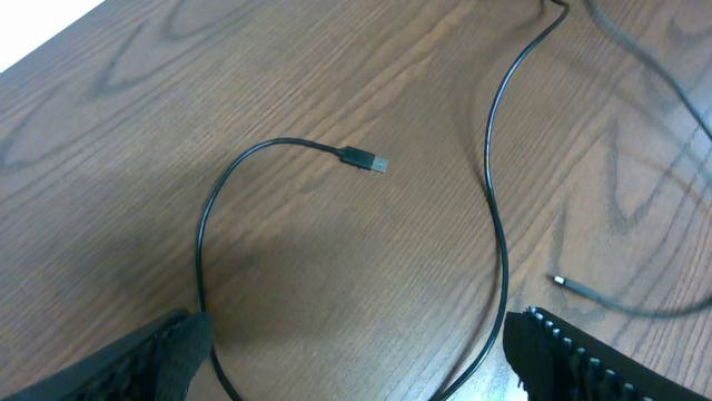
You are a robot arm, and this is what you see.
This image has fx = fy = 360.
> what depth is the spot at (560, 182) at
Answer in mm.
about 315 millimetres
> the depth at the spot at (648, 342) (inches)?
about 10.4 inches
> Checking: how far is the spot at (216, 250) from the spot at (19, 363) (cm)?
about 15.9 centimetres
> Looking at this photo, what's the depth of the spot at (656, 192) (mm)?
about 311 millimetres
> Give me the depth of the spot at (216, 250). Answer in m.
about 0.296 metres
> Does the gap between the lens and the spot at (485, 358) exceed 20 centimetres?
yes
